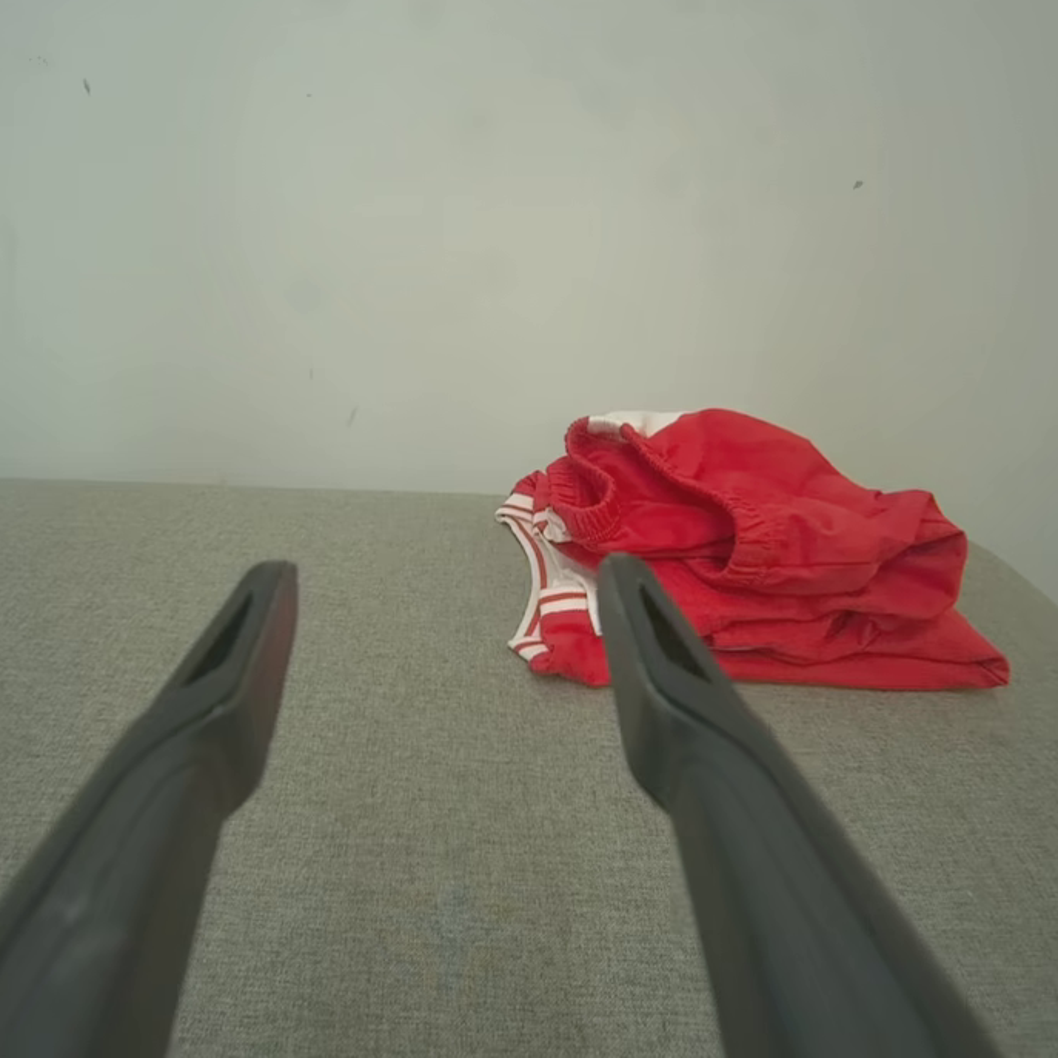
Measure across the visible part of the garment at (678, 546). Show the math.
Real span ≈ 19.9 cm
Opposite edges: (522, 545), (966, 550)
Span in the image = √((966 - 522)² + (550 - 545)²) = 444 px
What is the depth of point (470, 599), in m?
0.357
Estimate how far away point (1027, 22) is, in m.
0.479
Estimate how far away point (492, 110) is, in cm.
50.8
